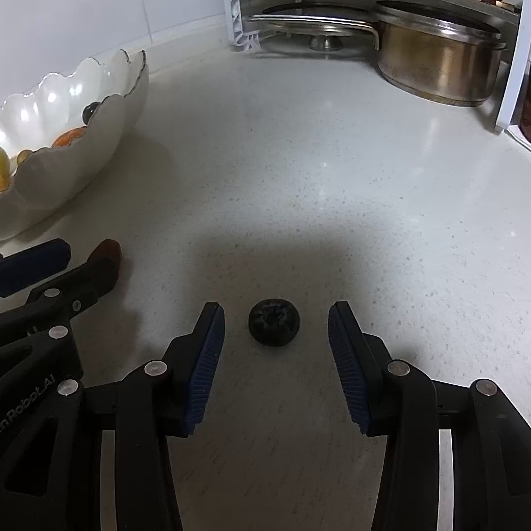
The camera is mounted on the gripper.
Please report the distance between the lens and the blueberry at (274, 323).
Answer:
Roughly 12 cm.
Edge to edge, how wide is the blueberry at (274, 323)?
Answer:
Roughly 2 cm.
